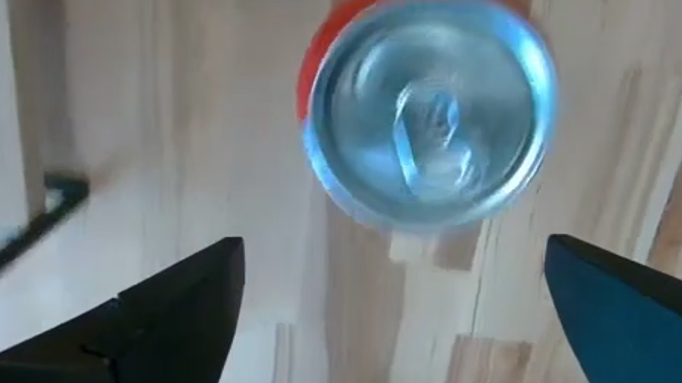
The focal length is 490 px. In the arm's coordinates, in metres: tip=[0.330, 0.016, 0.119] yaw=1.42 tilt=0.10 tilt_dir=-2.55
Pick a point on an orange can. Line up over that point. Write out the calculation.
Orange can: pixel (427, 99)
Going straight down, the gripper lands at: (396, 142)
Offset right in the image ≈ 0.006 m
Offset up in the image ≈ 0.035 m
Image right, in the arm's axes = (cos(yaw), sin(yaw)) = (cos(1.42), sin(1.42)) = (0.150, 0.989)
Image up, in the arm's axes = (-sin(yaw), cos(yaw)) = (-0.989, 0.150)
Move = offset right × image right + offset up × image up = 0.006 × (0.150, 0.989) + 0.035 × (-0.989, 0.150) = (-0.034, 0.011) m
Target = tip + move = (0.330, 0.016) + (-0.034, 0.011) = (0.296, 0.027) m
Distance to move = √((-0.034)² + 0.011²) = 0.036 m
Already lined up (within 0.02 m)? 0.036 ≥ 0.02, so no
